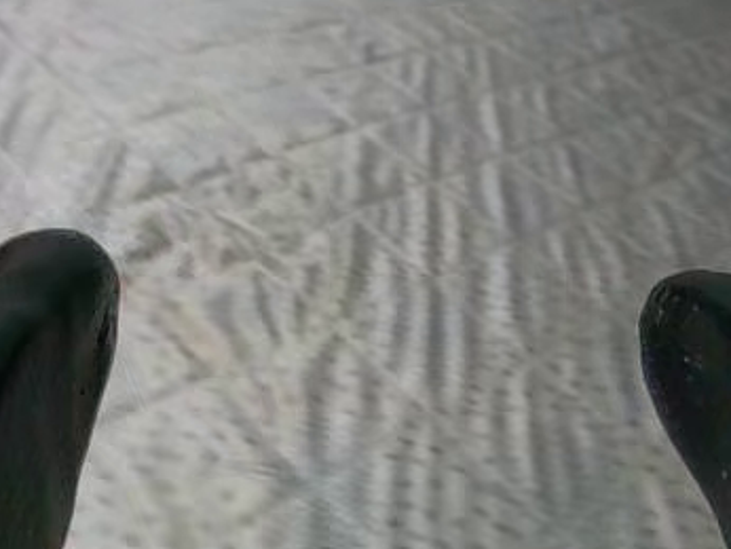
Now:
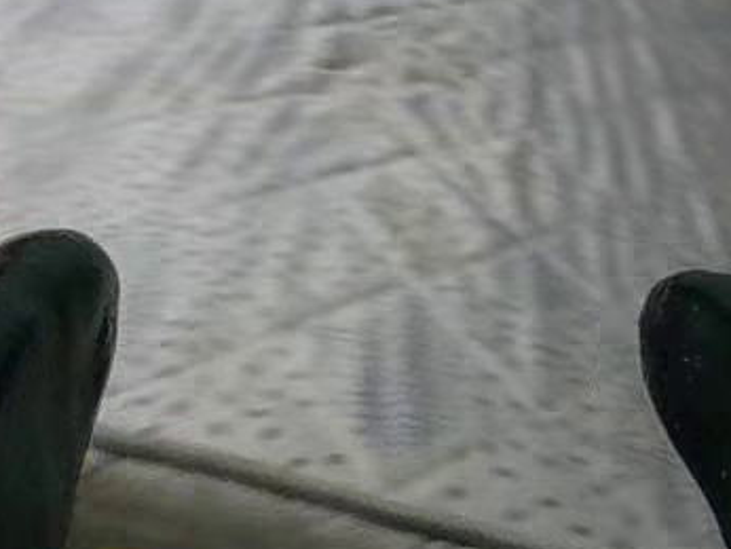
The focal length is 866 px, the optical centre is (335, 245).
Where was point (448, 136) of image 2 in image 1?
[247, 344]
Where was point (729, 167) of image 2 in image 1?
[562, 337]
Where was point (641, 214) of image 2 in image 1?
[448, 422]
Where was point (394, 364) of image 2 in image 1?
out of view
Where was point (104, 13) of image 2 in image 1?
out of view
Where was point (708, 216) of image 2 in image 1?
[525, 412]
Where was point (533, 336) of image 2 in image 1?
out of view
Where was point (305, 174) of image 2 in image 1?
hidden
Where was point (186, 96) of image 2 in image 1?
out of view
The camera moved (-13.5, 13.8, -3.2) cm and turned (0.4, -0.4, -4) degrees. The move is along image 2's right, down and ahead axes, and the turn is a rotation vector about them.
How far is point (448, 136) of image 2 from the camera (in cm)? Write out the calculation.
Same point in image 1: (247, 344)
Lens distortion: small
Corrected for the turn = (247, 344) rotated by (-0.4, 0.4, 4) degrees = (246, 344)
Disparity in y = 344 - 136 = 208 px
Pixels from centre = 344 - 245 = 99 px
Depth = (focal length · move down - pixels from centre · move ahead) / disparity = (866 · 13.8 - 99 · (-3.2)) / 208 = (11950.8 - (-316.8)) / 208 = 12267.6 / 208 = 59.0 cm
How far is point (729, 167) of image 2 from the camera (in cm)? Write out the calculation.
Same point in image 1: (562, 337)
Lens distortion: small
Corrected for the turn = (562, 337) rotated by (-0.4, 0.4, 4) degrees = (561, 359)
Disparity in y = 359 - 167 = 192 px
Pixels from centre = 359 - 245 = 114 px
Depth = (focal length · move down - pixels from centre · move ahead) / disparity = (866 · 13.8 - 114 · (-3.2)) / 192 = (11950.8 - (-364.8)) / 192 = 12315.6 / 192 = 64.1 cm
